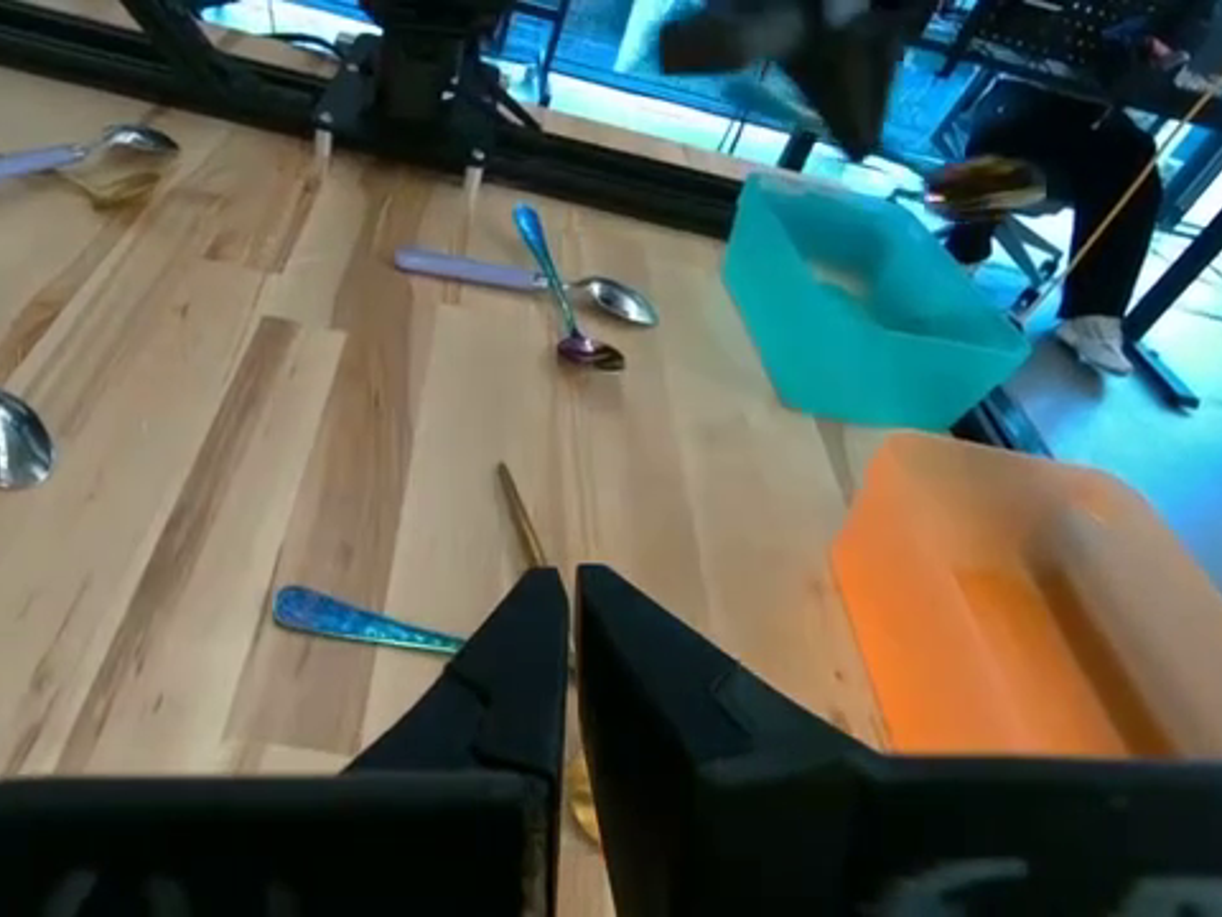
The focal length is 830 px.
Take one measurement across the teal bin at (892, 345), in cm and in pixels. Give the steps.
True size ≈ 18.3 cm
Opposite edges: (725, 276), (1026, 351)
Size in pixels = √((1026 − 725)² + (351 − 276)²) = 310 px
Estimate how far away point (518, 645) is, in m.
0.079
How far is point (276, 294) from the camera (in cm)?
44.1
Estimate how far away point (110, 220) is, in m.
0.457
